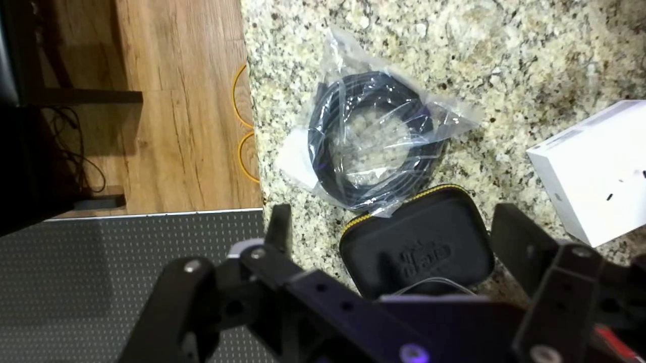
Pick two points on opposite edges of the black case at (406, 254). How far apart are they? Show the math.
Physical size ≈ 13.4 cm
Opposite edges: (351, 276), (483, 224)
Size in the image = sqrt((483 - 351)^2 + (276 - 224)^2) = 142 px
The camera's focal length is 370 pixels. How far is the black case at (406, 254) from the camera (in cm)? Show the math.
Distance from the camera = focal length * physical size / size in the image = 370 * 13.4 / 142 = 34.9 cm
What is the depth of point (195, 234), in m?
1.361
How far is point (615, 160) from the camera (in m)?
0.325
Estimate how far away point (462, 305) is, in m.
0.096
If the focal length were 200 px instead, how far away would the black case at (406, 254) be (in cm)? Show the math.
Distance from the camera = focal length * physical size / size in the image = 200 * 13.4 / 142 = 18.9 cm
